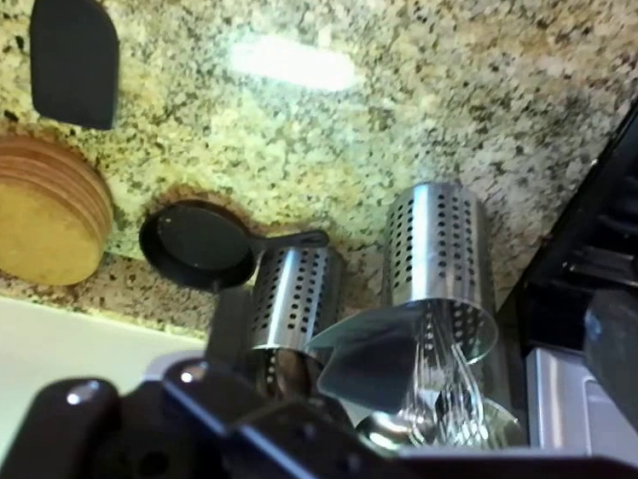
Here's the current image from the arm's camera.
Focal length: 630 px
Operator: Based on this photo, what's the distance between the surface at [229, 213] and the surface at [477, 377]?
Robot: 364 millimeters
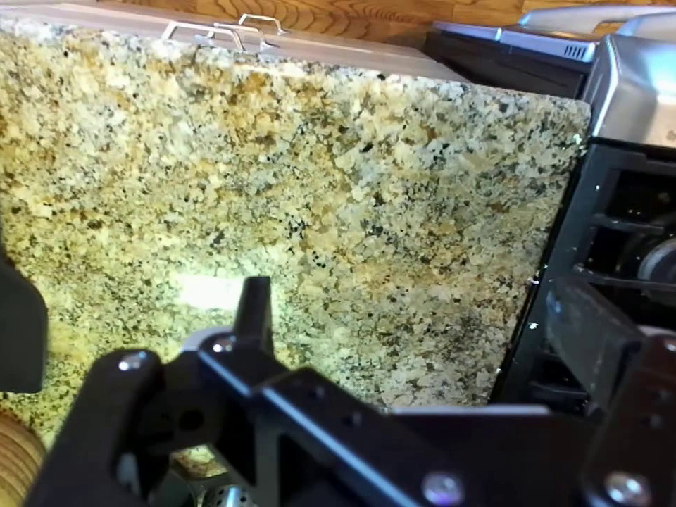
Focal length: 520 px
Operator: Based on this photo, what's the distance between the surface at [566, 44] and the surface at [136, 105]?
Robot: 447 millimeters
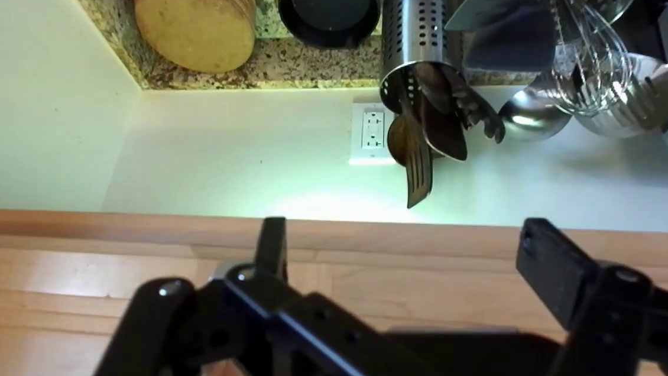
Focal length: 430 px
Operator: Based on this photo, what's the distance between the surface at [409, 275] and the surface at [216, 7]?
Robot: 537 millimeters
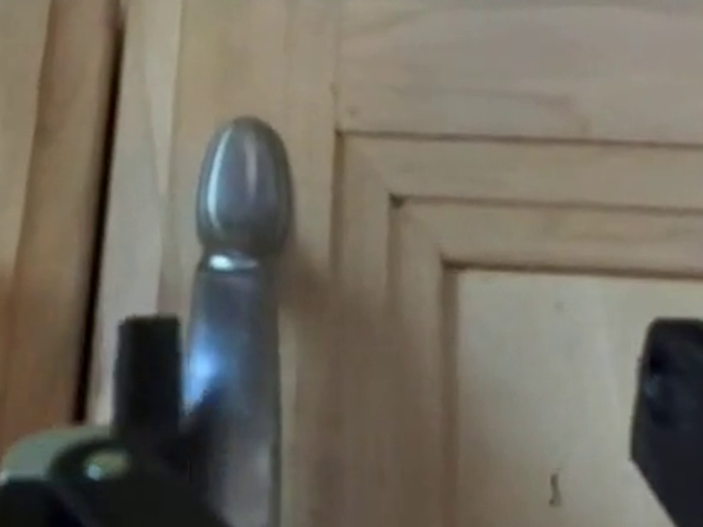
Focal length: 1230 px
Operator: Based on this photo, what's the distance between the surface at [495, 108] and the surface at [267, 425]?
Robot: 75 millimeters
